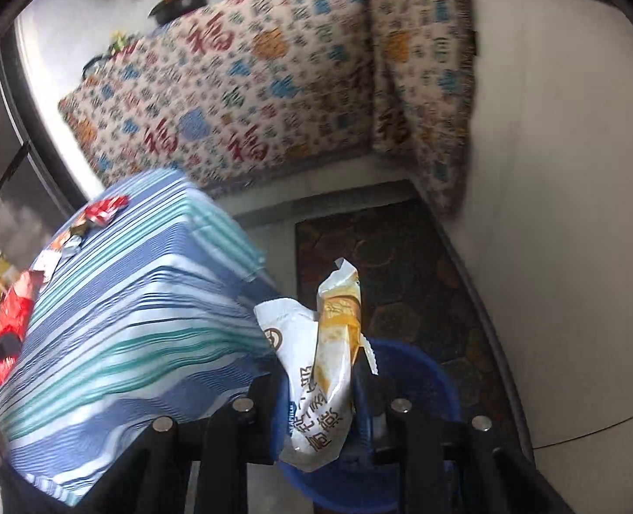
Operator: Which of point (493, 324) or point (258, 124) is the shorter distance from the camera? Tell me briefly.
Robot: It looks like point (493, 324) is nearer.
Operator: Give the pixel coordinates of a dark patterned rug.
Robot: (413, 287)
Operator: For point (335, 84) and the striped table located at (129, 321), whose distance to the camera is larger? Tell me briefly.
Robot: It would be point (335, 84).
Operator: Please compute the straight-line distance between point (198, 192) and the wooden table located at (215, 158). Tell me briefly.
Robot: This image doesn't seem to have a wooden table in it.
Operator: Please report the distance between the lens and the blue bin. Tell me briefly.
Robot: Close to 0.36 metres.
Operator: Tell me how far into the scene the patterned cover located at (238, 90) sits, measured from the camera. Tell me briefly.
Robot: Looks like 0.60 metres.
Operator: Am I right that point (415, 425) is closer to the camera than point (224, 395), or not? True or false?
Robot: True
